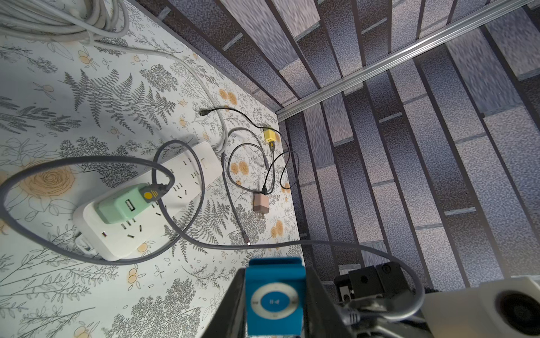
Edge to edge, the green charger spans 0.030 metres.
Measured from the camera, the white power strip is 0.221 metres away.
The z-distance from the camera to the green charger is 0.197 metres.
The Euclidean distance from the green charger at (122, 206) to the white power strip at (115, 240) measures 0.056 metres.
